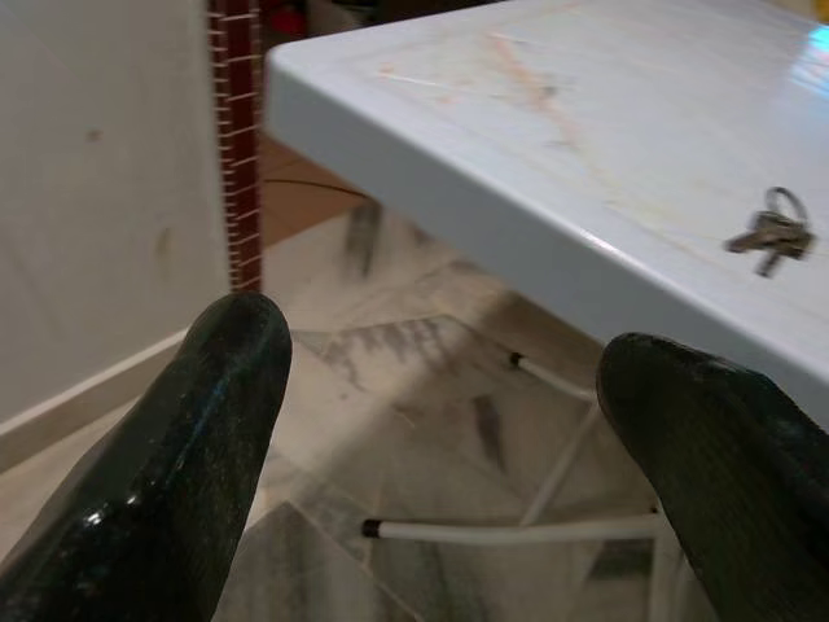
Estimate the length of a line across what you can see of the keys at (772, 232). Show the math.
Actual size ≈ 2.9 cm
Endpoints: (753, 216), (803, 257)
Size in the image = √((803 − 753)² + (257 − 216)²) = 65 px
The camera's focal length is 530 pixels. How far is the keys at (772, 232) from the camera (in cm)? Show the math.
Distance from the camera = focal length × actual size ÷ size in the image = 530 × 2.9 ÷ 65 = 23.6 cm
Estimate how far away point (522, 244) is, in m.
0.225
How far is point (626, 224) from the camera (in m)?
0.225
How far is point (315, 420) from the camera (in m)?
0.909
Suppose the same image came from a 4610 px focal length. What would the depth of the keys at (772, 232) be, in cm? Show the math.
Distance from the camera = focal length × actual size ÷ size in the image = 4610 × 2.9 ÷ 65 = 205.7 cm
